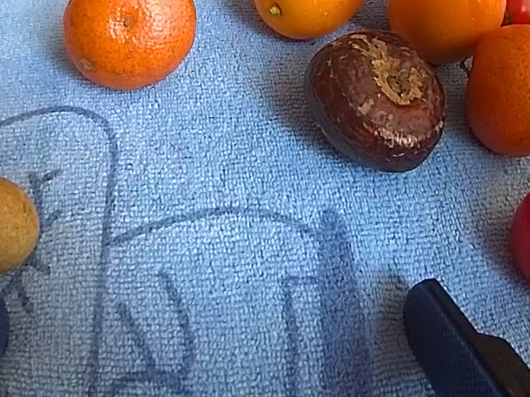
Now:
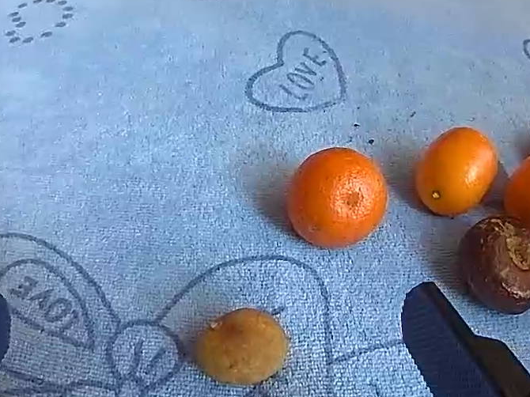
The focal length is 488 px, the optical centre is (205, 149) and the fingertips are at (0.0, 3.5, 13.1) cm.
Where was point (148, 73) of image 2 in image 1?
out of view
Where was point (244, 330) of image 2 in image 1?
out of view
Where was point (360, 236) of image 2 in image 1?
[160, 68]
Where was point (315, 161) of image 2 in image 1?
out of view
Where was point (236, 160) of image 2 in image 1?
[40, 3]
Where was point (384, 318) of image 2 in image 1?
[192, 179]
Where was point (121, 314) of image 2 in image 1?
out of view
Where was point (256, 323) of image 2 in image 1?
out of view
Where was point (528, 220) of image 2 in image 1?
[418, 39]
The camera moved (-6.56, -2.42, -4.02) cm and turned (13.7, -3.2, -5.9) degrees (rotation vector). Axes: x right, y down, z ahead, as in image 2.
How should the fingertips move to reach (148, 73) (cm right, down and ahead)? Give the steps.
In image 1: out of view, so can't triangulate
Depth ≈ 28.2 cm
Right of the camera = (x − centre x) × depth / focal length = (148 − 205) × 28.2 / 488 = -3.3 cm
Down from the camera = (y − centre y) × depth / focal length = (73 − 149) × 28.2 / 488 = -4.4 cm
From the fingertips = (right, down, depth) − fingertips = (-3.3, -4.4, 28.2) − (0.0, 3.5, 13.1) = (-3.3, -7.9, 15.1) cm
Between the fingers? no
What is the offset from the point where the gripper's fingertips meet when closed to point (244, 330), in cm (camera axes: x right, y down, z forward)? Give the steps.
In image 1: out of view, so can't triangulate
Depth ≈ 14.2 cm
Right of the camera ≈ 1.2 cm
Down from the camera ≈ 5.6 cm
From the fingertips = (right, down, depth) − fingertips = (1.2, 5.6, 14.2) − (0.0, 3.5, 13.1) = (1.2, 2.1, 1.1) cm
Between the fingers? no
